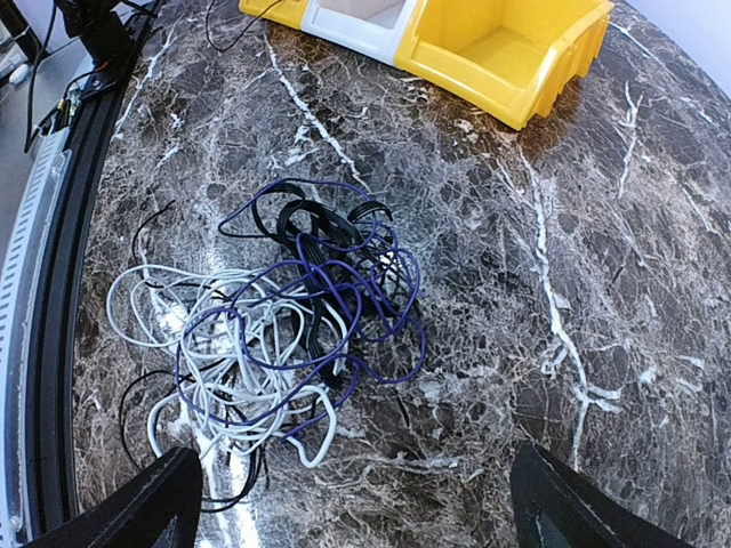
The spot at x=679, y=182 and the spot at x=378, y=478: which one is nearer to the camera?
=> the spot at x=378, y=478
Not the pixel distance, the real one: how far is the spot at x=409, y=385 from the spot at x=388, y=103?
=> 0.226 m
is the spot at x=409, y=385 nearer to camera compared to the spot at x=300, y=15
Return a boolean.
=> true
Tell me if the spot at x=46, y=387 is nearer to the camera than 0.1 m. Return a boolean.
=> false
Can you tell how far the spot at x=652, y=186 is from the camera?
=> 0.242 m
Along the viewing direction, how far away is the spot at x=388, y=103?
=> 0.306 m
